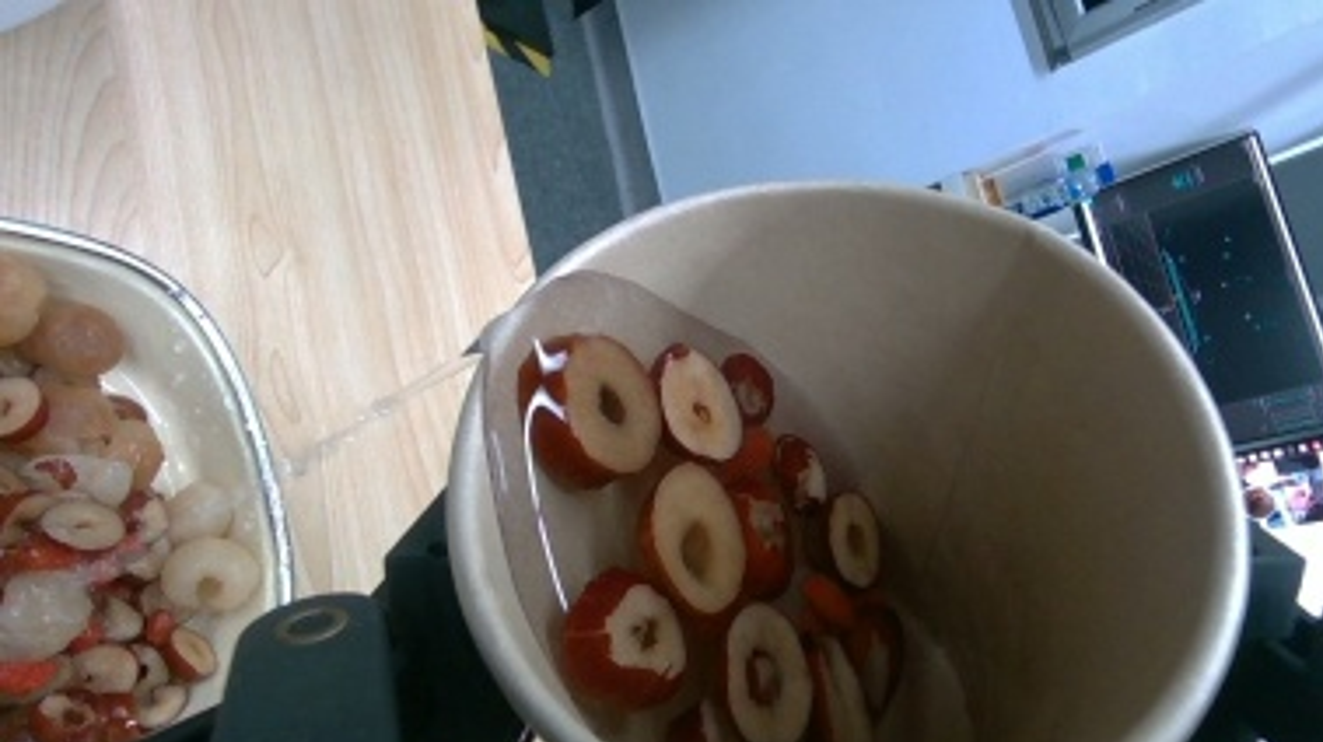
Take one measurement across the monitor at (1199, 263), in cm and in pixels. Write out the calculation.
True span ≈ 57.8 cm
Endpoints: (1167, 166), (1259, 438)
Span in the image = √((1259 - 1167)² + (438 - 166)²) = 287 px
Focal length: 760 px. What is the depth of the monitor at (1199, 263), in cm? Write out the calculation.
Distance = focal length × true span / span in the image = 760 × 57.8 / 287 = 153.1 cm
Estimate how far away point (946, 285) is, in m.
0.099
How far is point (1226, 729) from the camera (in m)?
0.074
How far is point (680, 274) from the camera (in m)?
0.096
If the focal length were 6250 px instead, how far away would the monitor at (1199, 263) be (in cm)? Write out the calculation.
Distance = focal length × true span / span in the image = 6250 × 57.8 / 287 = 1258.7 cm
